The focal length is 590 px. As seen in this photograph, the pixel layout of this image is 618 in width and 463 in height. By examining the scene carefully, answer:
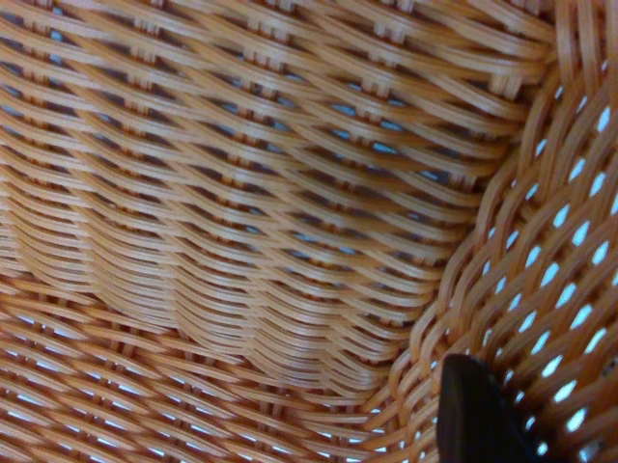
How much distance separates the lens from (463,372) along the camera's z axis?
114mm

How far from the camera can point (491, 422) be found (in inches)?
3.79

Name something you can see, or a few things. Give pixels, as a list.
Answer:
- orange weave [242,222]

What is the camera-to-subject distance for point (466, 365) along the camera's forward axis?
117 mm

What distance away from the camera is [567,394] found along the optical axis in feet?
0.343

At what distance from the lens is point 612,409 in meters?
0.094

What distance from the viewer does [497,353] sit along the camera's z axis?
0.417 feet

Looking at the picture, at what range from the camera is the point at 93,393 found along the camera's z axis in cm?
20.9

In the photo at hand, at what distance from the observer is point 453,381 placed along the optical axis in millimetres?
114
